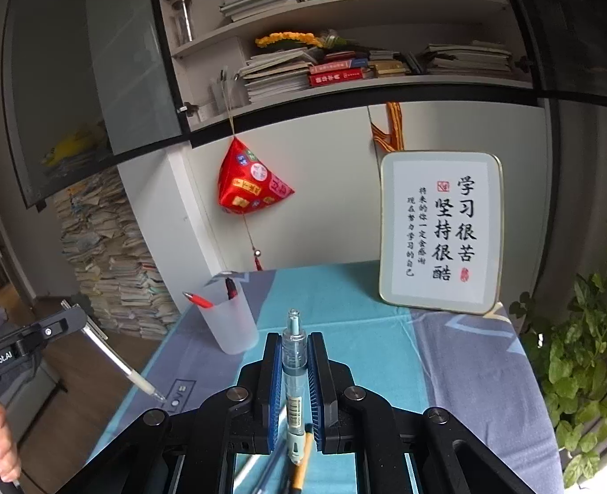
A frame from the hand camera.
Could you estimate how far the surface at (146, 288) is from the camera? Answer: Around 1084 millimetres
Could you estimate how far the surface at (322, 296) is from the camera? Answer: Around 472 millimetres
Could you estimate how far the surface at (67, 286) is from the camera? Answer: Around 1880 millimetres
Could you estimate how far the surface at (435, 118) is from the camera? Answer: Around 558 millimetres
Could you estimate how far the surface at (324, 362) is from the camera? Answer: Around 93 millimetres
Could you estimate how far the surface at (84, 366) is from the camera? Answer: Around 1102 millimetres
